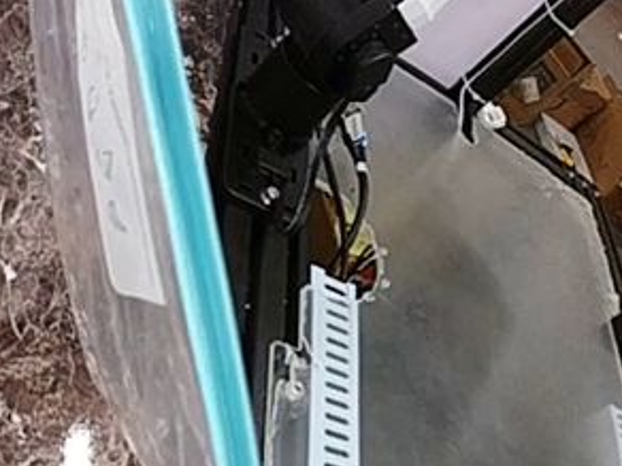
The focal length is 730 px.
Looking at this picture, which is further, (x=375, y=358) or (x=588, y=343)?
(x=588, y=343)

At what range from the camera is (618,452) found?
632 mm

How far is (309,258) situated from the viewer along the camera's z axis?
502 millimetres

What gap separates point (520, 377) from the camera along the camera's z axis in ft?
1.924

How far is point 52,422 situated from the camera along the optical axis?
1.054 ft

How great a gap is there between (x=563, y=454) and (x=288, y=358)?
28.6 cm

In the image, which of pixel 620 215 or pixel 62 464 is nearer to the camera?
pixel 62 464

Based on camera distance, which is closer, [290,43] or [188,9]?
[290,43]

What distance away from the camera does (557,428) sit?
1.911 ft

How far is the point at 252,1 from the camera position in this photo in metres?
0.644

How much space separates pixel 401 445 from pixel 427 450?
2.4cm

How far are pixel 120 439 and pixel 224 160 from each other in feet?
0.707

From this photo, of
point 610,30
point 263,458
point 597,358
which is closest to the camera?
point 263,458

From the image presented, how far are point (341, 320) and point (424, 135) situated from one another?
28.3 centimetres

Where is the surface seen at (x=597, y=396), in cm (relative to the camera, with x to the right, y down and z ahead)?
(27.8, 15.6, 65.8)

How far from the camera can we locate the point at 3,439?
0.302 m

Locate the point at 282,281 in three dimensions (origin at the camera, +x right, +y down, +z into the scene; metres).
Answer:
(-0.019, 0.032, 0.472)

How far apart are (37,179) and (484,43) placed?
52.1 cm

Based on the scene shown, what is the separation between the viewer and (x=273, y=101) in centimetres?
50.8

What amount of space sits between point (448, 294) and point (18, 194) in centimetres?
34.6

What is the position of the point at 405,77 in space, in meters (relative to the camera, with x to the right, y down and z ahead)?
(0.100, -0.162, 0.750)

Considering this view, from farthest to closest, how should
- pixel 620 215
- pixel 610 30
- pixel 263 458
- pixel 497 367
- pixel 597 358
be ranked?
pixel 610 30 > pixel 620 215 > pixel 597 358 > pixel 497 367 > pixel 263 458

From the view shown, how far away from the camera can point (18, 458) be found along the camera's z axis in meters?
0.302
